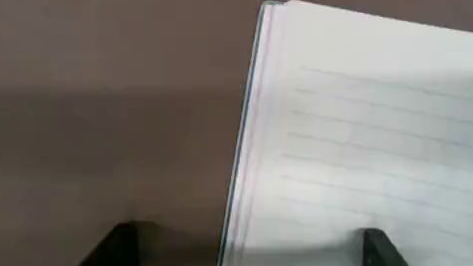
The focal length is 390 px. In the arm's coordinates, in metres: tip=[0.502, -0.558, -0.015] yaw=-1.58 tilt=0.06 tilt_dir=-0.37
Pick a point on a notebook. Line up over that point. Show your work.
Notebook: at (437, 137)
Going straight down, the gripper lands at: (253, 230)
Offset right in the image ≈ 0.067 m
Offset up in the image ≈ 0.041 m
Image right, in the arm's axes = (cos(yaw), sin(yaw)) = (cos(-1.58), sin(-1.58)) = (-0.009, -1.000)
Image up, in the arm's axes = (-sin(yaw), cos(yaw)) = (1.000, -0.009)
Move = offset right × image right + offset up × image up = 0.067 × (-0.009, -1.000) + 0.041 × (1.000, -0.009) = (0.040, -0.067) m
New position = tip + move = (0.502, -0.558) + (0.040, -0.067) = (0.542, -0.625) m
Length of the move = √(0.040² + (-0.067)²) = 0.078 m
Lined up to begin with (within 0.02 m)? 0.078 ≥ 0.02, so no
